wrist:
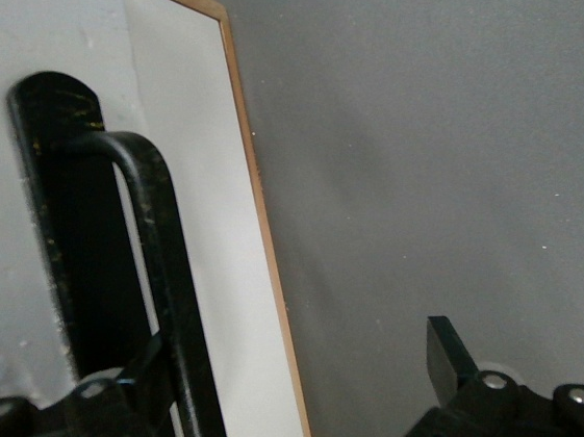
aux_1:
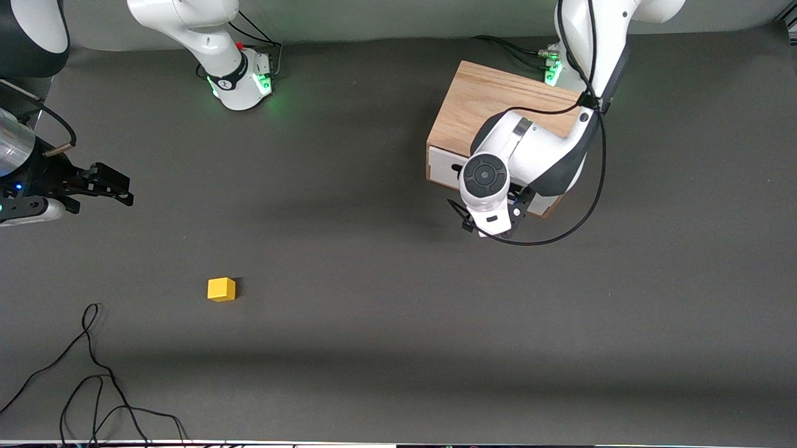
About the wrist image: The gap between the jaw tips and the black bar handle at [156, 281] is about 3 in.
